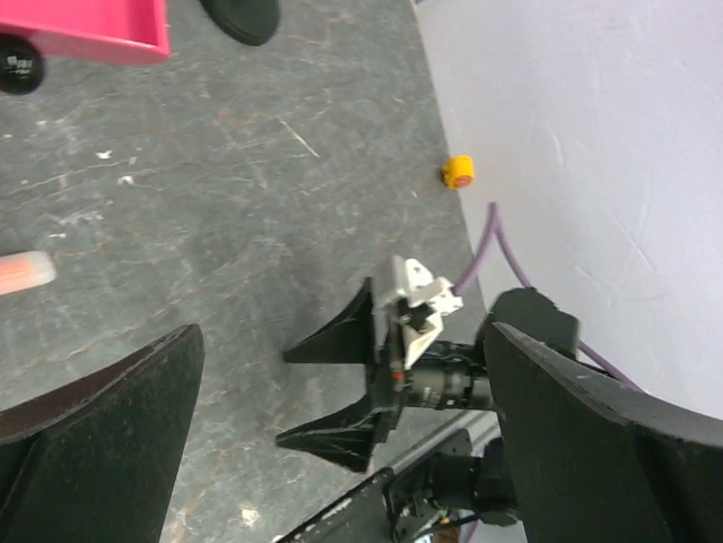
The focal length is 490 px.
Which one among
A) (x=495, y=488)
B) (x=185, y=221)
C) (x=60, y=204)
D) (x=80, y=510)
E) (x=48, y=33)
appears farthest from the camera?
(x=495, y=488)

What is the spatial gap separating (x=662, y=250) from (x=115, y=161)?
71.4 cm

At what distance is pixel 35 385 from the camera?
0.31 meters

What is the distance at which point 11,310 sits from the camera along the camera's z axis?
1.022 feet

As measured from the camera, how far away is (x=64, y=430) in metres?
0.07

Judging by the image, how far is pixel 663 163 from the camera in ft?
2.30

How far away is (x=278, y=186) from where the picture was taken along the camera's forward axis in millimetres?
520

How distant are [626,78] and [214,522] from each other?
30.51 inches

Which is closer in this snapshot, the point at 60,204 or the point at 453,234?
the point at 60,204

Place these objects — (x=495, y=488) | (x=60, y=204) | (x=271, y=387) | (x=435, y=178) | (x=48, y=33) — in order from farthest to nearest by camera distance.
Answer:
(x=435, y=178) → (x=495, y=488) → (x=271, y=387) → (x=60, y=204) → (x=48, y=33)

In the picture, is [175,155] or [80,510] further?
[175,155]

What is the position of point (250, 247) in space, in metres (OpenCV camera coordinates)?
(-0.109, -0.024, 0.475)

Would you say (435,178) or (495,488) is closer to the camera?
(495,488)

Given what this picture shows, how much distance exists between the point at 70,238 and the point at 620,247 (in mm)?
722

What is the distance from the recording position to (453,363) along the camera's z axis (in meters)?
0.40

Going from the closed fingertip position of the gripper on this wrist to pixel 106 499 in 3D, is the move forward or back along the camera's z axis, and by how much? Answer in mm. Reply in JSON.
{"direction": "back", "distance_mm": 62}

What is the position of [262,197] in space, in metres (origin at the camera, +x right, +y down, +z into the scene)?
(-0.102, -0.076, 0.500)

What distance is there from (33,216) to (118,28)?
0.14 m

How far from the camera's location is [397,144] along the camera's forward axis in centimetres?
72.2

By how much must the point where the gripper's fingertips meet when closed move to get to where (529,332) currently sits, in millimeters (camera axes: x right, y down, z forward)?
(126, 24, 205)

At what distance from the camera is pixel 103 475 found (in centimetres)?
8.6

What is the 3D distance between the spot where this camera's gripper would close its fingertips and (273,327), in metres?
0.34

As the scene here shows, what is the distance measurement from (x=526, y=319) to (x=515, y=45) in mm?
621

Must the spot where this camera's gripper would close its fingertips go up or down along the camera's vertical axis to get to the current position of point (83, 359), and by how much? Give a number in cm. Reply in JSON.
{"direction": "down", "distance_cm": 4.3}

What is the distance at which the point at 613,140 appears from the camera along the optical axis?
2.418ft

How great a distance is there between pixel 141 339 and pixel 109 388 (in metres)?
0.31

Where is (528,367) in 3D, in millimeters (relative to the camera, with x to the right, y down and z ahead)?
(39, 22, 115)
